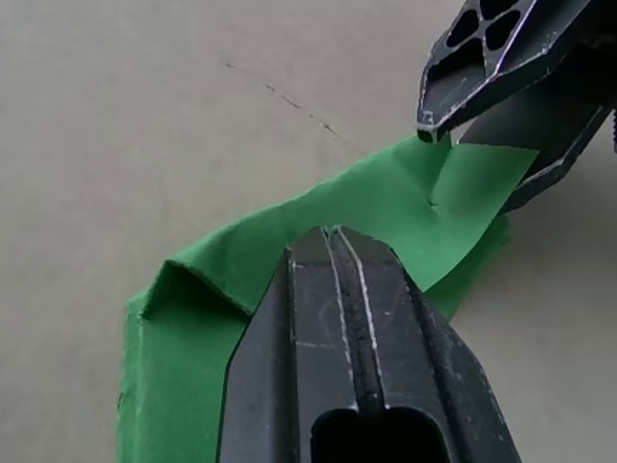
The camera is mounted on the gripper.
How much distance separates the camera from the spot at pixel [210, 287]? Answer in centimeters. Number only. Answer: 8.2
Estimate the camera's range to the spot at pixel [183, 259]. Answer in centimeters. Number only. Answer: 9.3
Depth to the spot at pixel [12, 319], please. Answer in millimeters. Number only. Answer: 82
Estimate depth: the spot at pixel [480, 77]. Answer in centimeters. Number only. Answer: 11.1
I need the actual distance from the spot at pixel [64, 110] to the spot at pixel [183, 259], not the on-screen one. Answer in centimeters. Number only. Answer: 3.9
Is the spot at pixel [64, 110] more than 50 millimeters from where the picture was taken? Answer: Yes.
